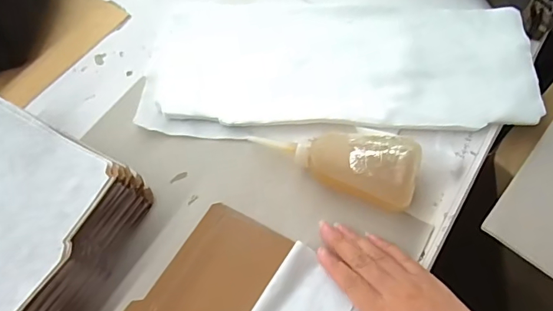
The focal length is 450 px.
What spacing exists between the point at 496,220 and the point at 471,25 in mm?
239

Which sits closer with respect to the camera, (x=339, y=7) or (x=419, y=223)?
(x=419, y=223)

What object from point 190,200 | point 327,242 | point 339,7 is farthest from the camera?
point 339,7

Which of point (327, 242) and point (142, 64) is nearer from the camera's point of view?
point (327, 242)

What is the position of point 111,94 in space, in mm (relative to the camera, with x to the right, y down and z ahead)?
(-184, -69, 518)

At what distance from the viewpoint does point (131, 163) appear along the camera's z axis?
1.553 feet

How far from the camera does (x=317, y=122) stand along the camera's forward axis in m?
0.472

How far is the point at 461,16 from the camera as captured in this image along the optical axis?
0.532 meters

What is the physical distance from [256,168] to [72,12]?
1.063ft

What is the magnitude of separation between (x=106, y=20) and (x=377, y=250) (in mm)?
430

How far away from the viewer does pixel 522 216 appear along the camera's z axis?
1.451ft

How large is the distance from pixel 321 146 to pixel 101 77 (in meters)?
0.279

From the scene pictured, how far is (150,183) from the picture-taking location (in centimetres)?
46.5

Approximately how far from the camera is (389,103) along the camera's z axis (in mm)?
475

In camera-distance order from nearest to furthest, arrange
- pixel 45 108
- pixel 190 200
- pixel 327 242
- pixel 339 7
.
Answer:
1. pixel 327 242
2. pixel 190 200
3. pixel 45 108
4. pixel 339 7

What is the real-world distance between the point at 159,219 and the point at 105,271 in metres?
0.066

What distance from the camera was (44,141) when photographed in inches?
16.25

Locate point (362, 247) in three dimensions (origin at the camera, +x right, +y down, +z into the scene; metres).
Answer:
(0.079, 0.084, 0.401)

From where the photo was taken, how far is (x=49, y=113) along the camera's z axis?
498 mm

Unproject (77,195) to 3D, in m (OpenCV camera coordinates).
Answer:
(-0.165, 0.034, 0.386)

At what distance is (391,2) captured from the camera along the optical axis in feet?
1.827

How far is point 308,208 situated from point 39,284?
0.230 meters
